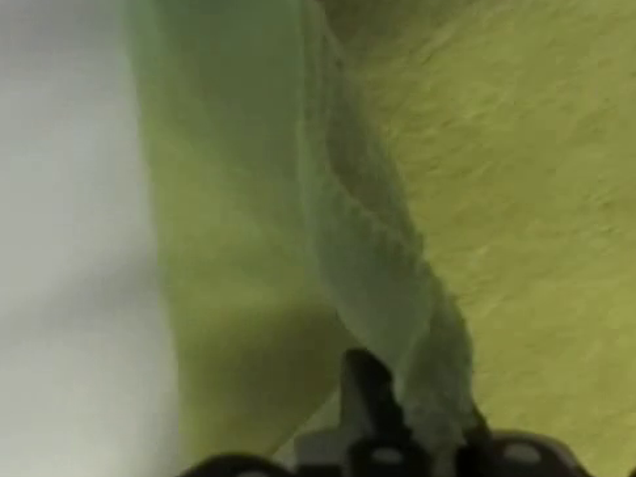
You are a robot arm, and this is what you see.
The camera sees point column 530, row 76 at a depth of 24 cm.
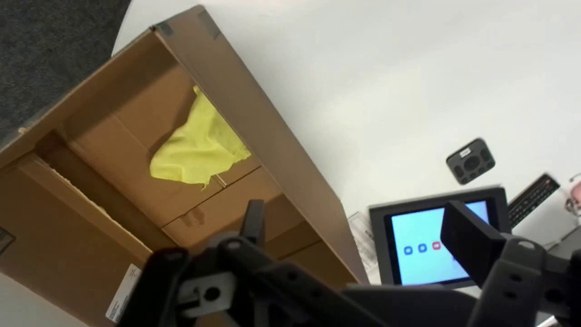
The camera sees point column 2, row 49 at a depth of 130 cm.
